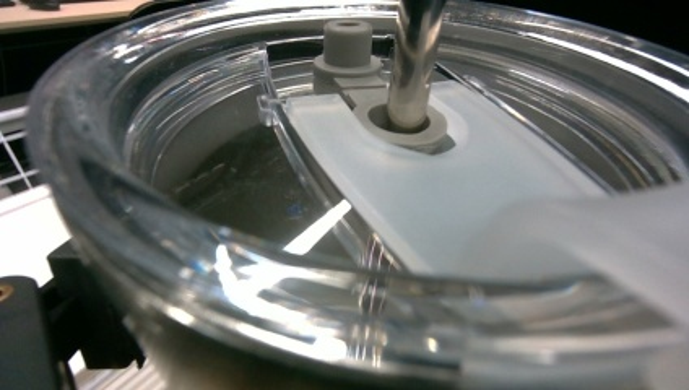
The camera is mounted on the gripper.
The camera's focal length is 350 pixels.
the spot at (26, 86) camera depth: 162.7cm
